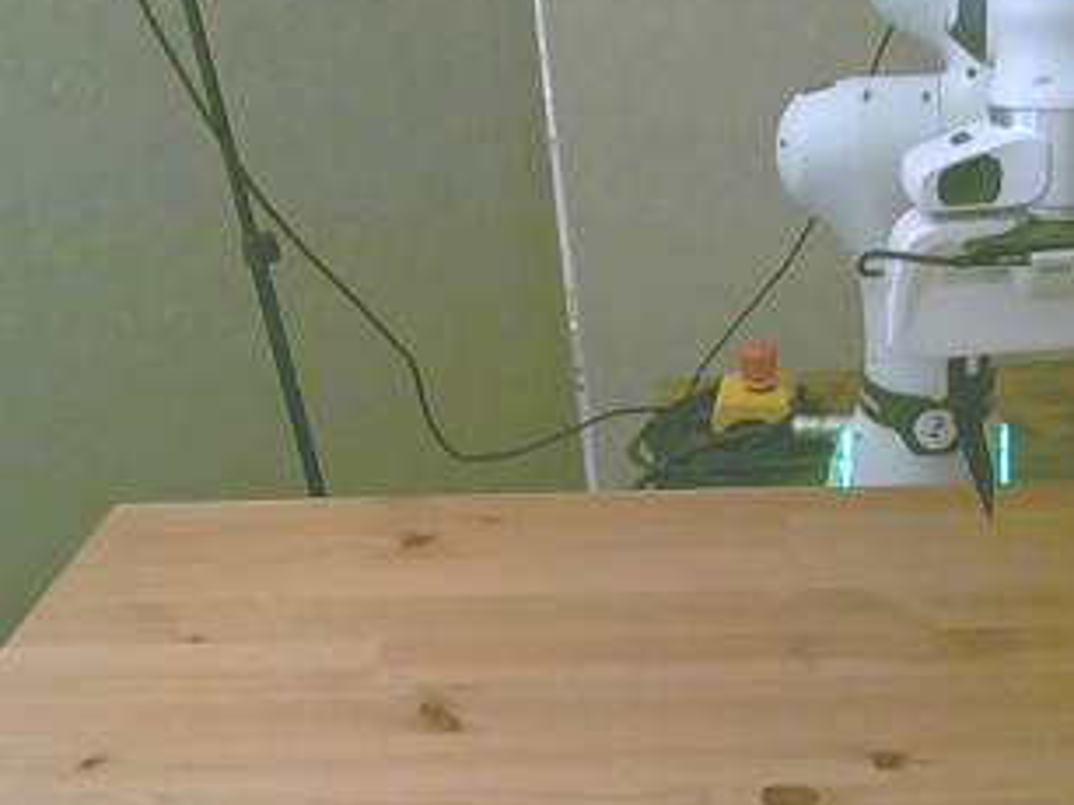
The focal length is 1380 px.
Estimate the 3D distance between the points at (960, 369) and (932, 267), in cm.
6.0
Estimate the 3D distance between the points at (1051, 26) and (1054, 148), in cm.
5.5
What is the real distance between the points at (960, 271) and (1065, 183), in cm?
7.0
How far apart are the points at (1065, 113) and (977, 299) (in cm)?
10.1
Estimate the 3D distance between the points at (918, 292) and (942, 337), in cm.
2.8
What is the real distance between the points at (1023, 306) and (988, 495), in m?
0.110
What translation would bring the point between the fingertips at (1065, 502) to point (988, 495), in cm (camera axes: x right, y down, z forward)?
-4.6, -0.3, -1.4
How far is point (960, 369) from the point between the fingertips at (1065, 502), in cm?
10.7
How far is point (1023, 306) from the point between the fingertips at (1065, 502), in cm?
12.6
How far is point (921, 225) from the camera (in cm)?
69.3
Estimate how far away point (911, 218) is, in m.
0.709
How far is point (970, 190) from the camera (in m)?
0.677
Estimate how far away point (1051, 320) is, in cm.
72.1
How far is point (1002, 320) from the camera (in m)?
0.721
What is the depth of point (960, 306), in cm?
71.8
